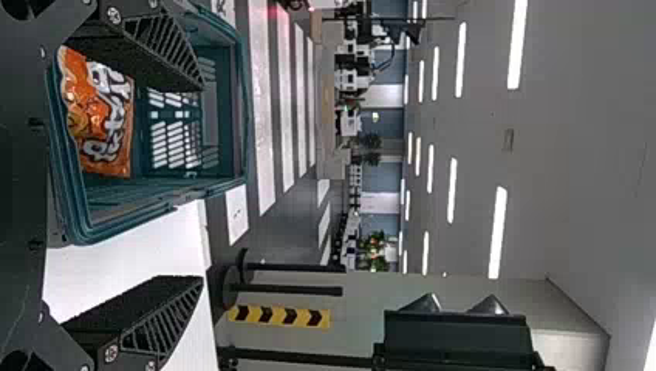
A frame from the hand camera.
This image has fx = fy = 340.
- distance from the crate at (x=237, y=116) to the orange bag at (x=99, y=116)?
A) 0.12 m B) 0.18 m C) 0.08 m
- B)
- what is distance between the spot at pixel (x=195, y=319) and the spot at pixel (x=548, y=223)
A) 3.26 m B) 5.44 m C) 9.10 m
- A)
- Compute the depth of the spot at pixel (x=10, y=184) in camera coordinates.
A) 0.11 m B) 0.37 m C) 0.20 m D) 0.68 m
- A)
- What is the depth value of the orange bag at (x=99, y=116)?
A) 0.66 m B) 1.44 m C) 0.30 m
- C)
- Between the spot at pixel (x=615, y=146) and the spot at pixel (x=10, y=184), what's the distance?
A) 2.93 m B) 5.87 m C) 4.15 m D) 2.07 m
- A)
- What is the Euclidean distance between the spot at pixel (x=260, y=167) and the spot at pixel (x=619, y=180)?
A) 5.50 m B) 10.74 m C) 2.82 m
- C)
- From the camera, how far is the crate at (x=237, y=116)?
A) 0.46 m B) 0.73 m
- A)
